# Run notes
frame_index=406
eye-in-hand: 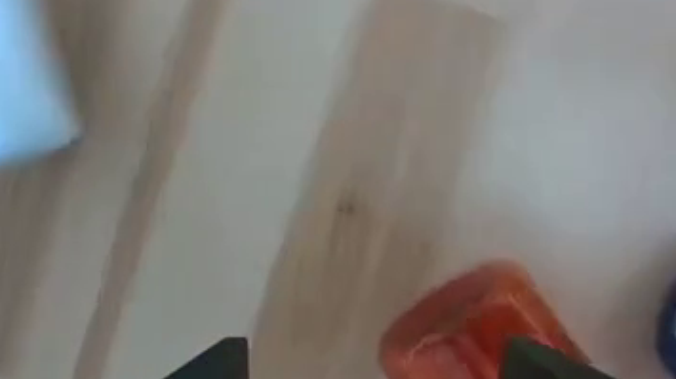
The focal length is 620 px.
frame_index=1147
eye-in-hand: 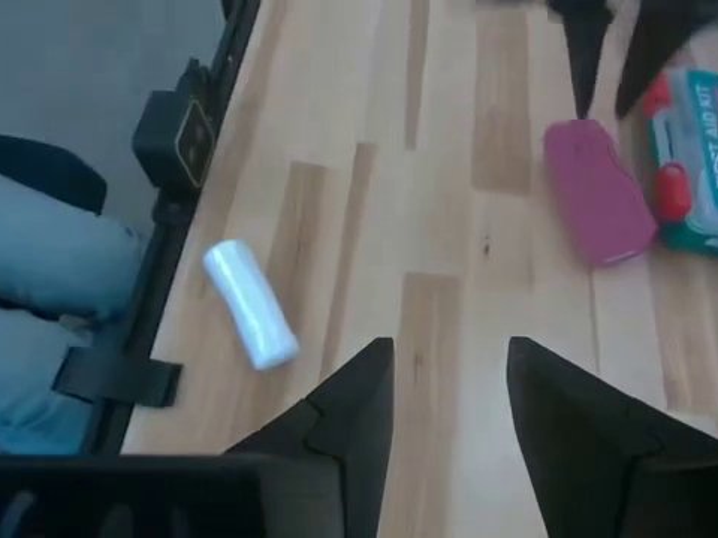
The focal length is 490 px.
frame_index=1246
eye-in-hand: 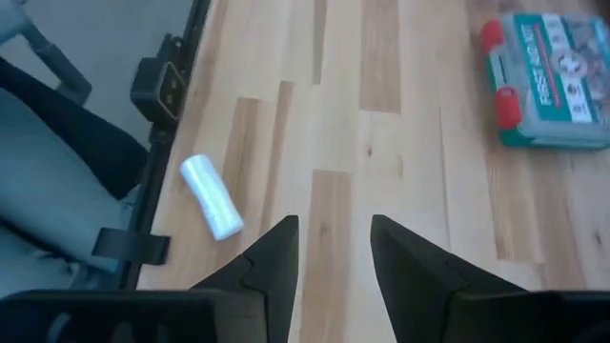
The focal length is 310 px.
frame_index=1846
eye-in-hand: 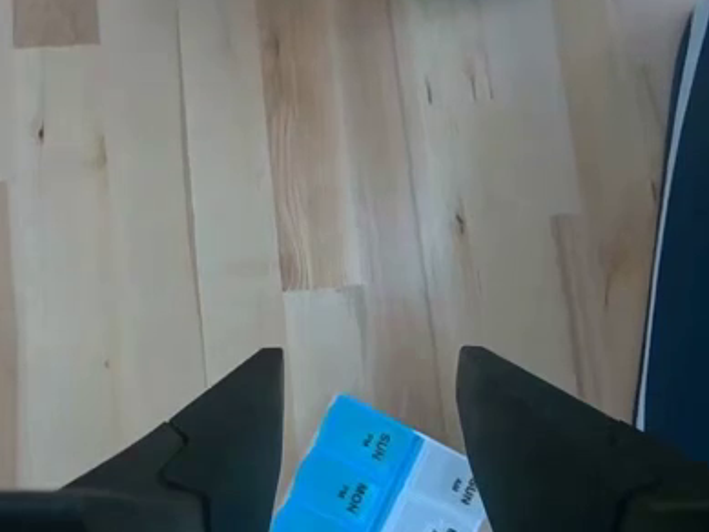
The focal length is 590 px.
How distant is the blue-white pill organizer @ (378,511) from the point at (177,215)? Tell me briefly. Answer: 17.9 centimetres
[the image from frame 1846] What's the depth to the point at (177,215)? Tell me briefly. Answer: 30.9 centimetres from the camera.
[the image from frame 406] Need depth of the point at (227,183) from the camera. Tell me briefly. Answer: Estimated at 16.4 centimetres.
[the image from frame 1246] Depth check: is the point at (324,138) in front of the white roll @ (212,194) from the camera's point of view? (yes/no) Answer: No
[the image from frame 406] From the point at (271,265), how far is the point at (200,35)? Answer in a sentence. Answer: The distance is about 6.3 centimetres.
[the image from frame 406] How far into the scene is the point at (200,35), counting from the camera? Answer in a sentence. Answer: The point at (200,35) sits about 16.3 centimetres away.
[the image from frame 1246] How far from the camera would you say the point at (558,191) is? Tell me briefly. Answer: Maybe 30.9 centimetres.
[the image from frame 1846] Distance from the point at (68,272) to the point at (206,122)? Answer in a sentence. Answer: I get 10.8 centimetres.
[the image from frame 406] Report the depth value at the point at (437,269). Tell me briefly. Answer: Close to 16.5 centimetres.
